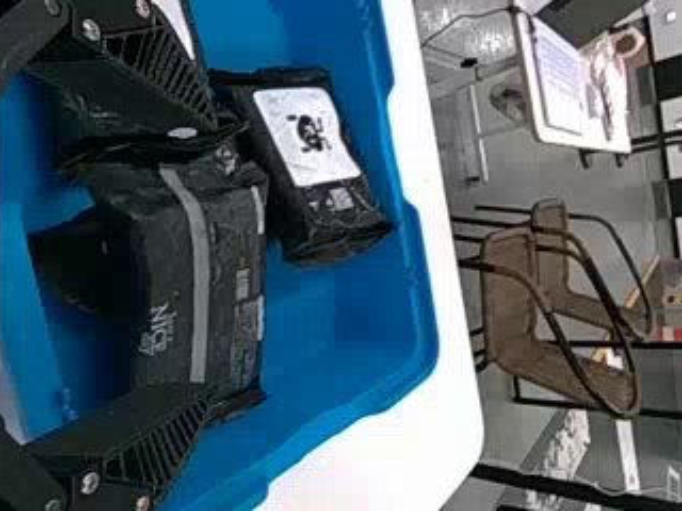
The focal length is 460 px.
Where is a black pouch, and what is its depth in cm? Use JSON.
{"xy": [329, 222], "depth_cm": 27.0}
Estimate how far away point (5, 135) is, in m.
0.197
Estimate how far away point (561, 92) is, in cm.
111.2
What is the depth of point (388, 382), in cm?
29.8
